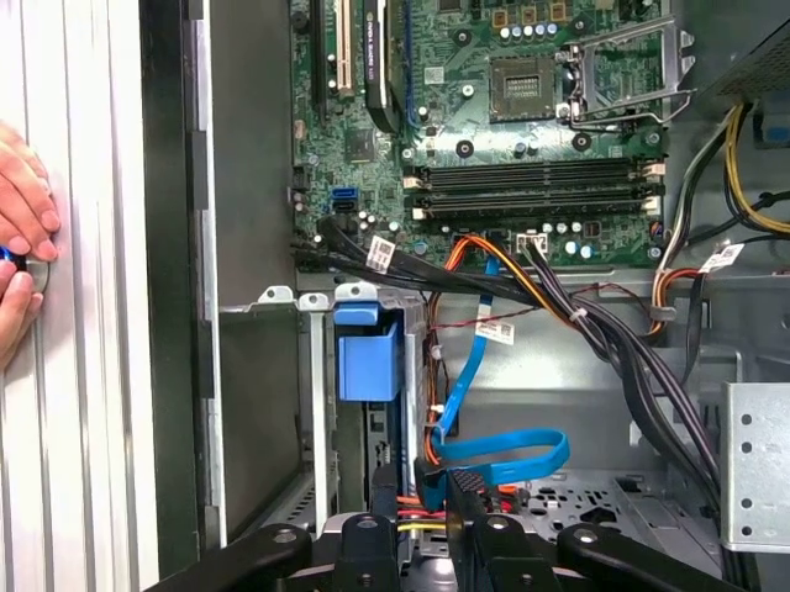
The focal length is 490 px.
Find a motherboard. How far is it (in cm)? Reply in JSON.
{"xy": [451, 117], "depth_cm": 33.0}
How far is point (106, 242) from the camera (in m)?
0.40
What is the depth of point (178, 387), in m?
0.19
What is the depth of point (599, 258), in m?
0.32
